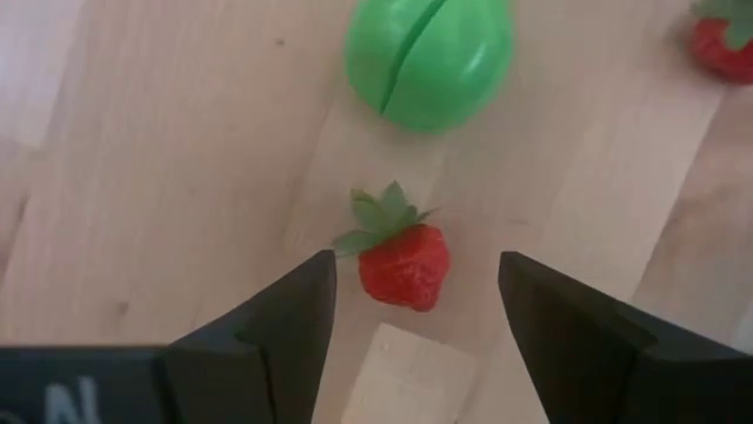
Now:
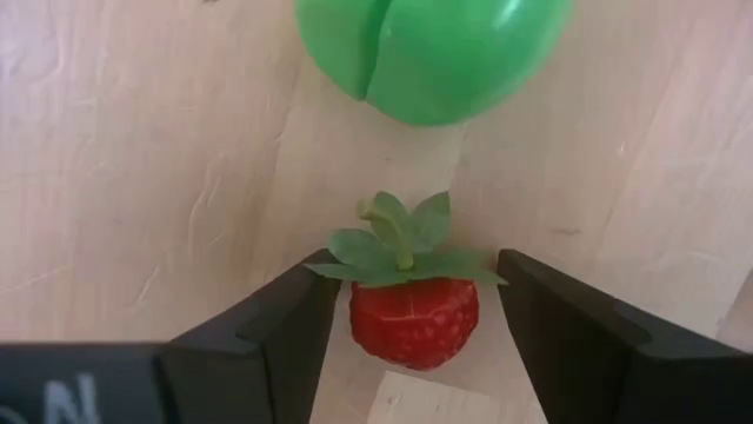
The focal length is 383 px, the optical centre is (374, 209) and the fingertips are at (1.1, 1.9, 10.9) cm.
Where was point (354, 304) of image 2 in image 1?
[362, 262]
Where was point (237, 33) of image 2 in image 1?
[298, 66]
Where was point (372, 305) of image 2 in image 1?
[374, 258]
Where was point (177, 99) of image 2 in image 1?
[250, 105]
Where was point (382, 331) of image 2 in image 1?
[382, 275]
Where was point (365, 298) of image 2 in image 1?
[368, 255]
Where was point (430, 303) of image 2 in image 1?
[412, 248]
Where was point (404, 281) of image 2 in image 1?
[393, 233]
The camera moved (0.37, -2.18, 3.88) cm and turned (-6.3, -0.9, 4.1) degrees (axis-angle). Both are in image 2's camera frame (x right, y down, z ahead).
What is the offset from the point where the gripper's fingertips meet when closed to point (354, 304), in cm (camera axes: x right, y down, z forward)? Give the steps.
Match in image 1: (362, 262)
Lens distortion: small
With the camera's turn undone = (362, 262) rotated by (6.3, 0.9, -4.1) degrees = (370, 220)
Disparity in y = 220 − 304 = -84 px
Pixels from centre = 220 − 209 = 11 px
Depth = (focal length × move down − pixels from centre × move ahead) ÷ disparity = (383 × (-2.18) − 11 × 3.88) ÷ (-84) = (-834.94 − 42.68) ÷ (-84) = -877.62 ÷ (-84) = 10.4 cm
Right of the camera = (x − centre x) × depth ÷ focal length = (354 − 374) × 10.4 ÷ 383 = -0.5 cm
Down from the camera = (y − centre y) × depth ÷ focal length = (304 − 209) × 10.4 ÷ 383 = 2.6 cm
Offset = (right, down, depth) − fingertips = (-0.5, 2.6, 10.4) − (1.1, 1.9, 10.9) = (-1.6, 0.7, -0.5) cm
Between the fingers? yes
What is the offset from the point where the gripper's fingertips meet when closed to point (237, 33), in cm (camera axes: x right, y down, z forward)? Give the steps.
Match in image 1: (298, 66)
Lens distortion: small
With the camera's turn undone = (298, 66) rotated by (6.3, 0.9, -4.1) degrees = (289, 22)
Disparity in x = 289 − 237 = 52 px
Pixels from centre = 289 − 374 = -85 px
Depth = (focal length × move right − pixels from centre × move ahead) ÷ disparity = (383 × 0.37 − (-85) × 3.88) ÷ 52 = (141.71 − (-329.8)) ÷ 52 = 471.51 ÷ 52 = 9.1 cm
Right of the camera = (x − centre x) × depth ÷ focal length = (237 − 374) × 9.1 ÷ 383 = -3.3 cm
Down from the camera = (y − centre y) × depth ÷ focal length = (33 − 209) × 9.1 ÷ 383 = -4.2 cm
Offset = (right, down, depth) − fingertips = (-3.3, -4.2, 9.1) − (1.1, 1.9, 10.9) = (-4.4, -6.1, -1.8) cm
Between the fingers? no
